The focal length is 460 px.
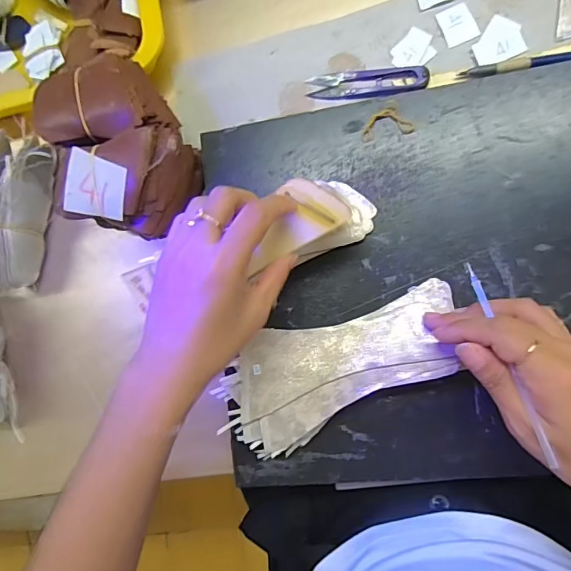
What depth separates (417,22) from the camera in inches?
15.30

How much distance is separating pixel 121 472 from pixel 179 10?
40.1 centimetres

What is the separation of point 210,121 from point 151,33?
8.6 cm

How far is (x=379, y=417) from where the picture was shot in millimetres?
363

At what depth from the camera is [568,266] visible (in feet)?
1.131

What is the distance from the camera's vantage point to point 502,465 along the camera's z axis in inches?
13.23

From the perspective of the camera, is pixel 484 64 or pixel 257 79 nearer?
pixel 484 64

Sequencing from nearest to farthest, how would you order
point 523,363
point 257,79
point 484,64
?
1. point 523,363
2. point 484,64
3. point 257,79

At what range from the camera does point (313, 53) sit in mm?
402

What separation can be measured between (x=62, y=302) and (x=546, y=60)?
1.536ft

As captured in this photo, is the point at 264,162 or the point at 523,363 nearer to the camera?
the point at 523,363

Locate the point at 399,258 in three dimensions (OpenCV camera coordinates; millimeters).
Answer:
(90, -21, 364)

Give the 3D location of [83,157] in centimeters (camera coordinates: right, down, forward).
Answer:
(-15.4, -9.7, 34.5)

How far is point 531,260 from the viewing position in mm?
348

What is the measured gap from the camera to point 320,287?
37.4 centimetres

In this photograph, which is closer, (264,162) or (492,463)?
(492,463)

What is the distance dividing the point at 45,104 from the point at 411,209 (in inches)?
11.74

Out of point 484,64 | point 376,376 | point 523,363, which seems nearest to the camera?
point 523,363

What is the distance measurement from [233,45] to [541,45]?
258mm

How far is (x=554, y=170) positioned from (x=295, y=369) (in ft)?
0.805

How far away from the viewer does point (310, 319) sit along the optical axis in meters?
0.375

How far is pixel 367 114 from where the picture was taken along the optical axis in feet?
1.224

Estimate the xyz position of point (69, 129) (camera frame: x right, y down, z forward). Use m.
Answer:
(-0.167, -0.120, 0.350)
